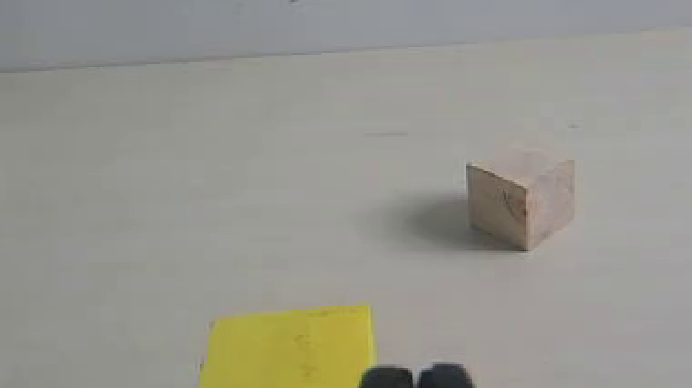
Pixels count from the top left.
Determine the physical width of the smaller pale wood cube located at (519, 190). (Unit: millimeters) Format: JSON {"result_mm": 55}
The smaller pale wood cube located at (519, 190) to the yellow cube located at (284, 372), how far, in millimeters? Format: JSON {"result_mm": 173}
In this picture, how far from the camera is the yellow cube located at (284, 372), in millimeters? Format: JSON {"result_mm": 310}
